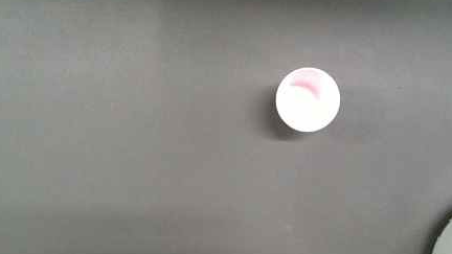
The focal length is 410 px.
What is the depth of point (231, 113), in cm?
57.2
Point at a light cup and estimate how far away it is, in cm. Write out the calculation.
Pixel: (308, 100)
Edge pixels: (275, 99), (340, 99)
Span in pixels = 340 - 275 = 65 px
Actual span ≈ 8.6 cm
Depth = focal length × actual span / span in pixels = 410 × 8.6 / 65 = 54.2 cm
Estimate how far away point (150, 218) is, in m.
0.596
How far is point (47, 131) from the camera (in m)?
0.578
